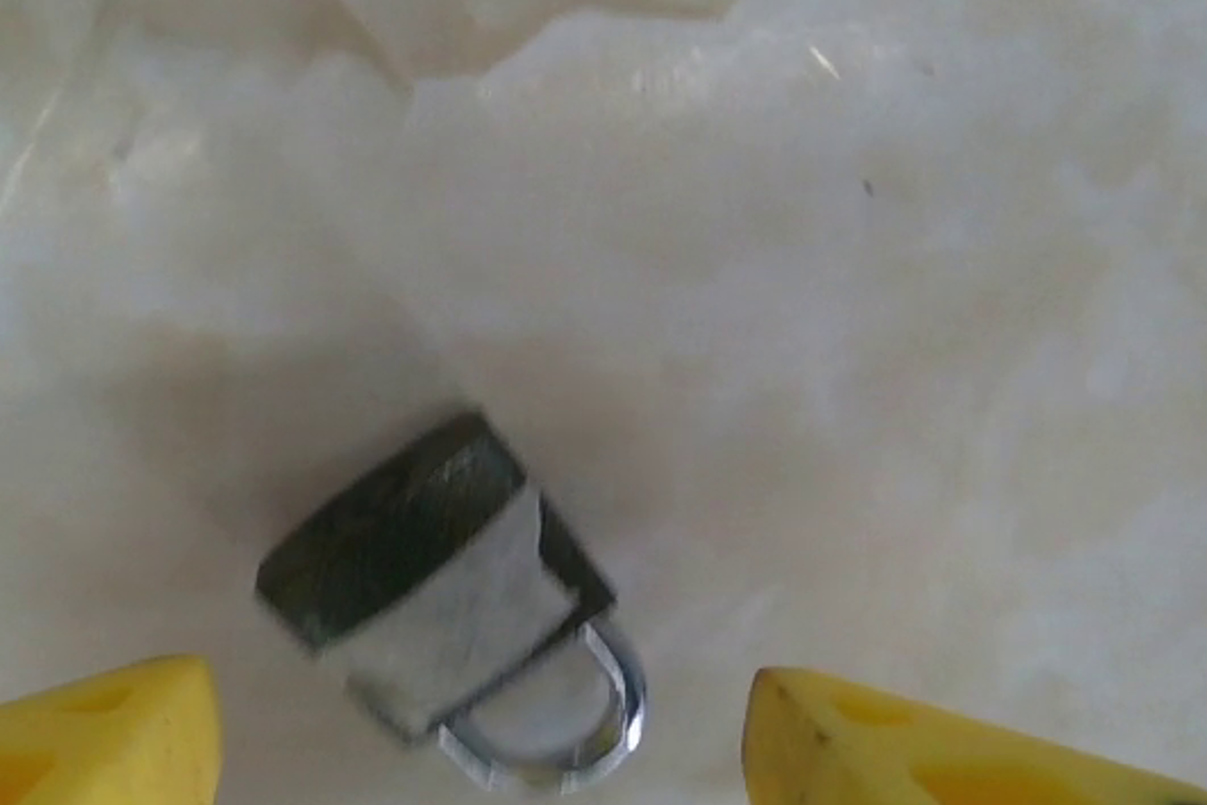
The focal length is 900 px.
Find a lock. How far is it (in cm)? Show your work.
Location: (435, 590)
Opposite edges: (368, 715), (584, 548)
Size in the image = √((584 − 368)² + (715 − 548)²) = 273 px
True size ≈ 3.2 cm
Distance from the camera = focal length × true size ÷ size in the image = 900 × 3.2 ÷ 273 = 10.5 cm
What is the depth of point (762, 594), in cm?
12.0
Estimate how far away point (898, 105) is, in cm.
10.1
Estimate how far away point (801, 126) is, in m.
0.10
